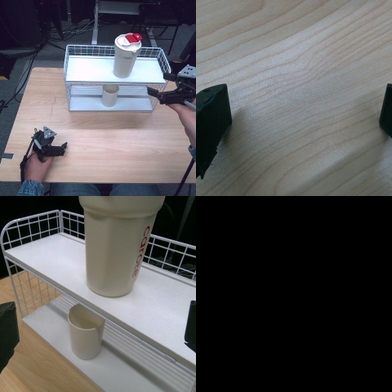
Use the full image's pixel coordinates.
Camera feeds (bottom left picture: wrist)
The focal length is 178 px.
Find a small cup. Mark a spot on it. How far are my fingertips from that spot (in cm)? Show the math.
Where the fingertips would meet: pixel (99, 304), depth ≈ 11.2 cm
Small cup: pixel (86, 335), depth ≈ 30.9 cm
Forward = object depth − fingertip depth = 30.9 − 11.2 = 19.7 cm
Right of the fingertips ≈ -0.6 cm
Down from the fingertips ≈ 6.5 cm
Straight-line distance = √(forward² + right² + down²) = √(19.7² + (-0.6)² + 6.5²) = 20.8 cm
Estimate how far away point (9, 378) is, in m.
0.351
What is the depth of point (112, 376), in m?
0.342
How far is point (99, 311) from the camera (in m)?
0.227
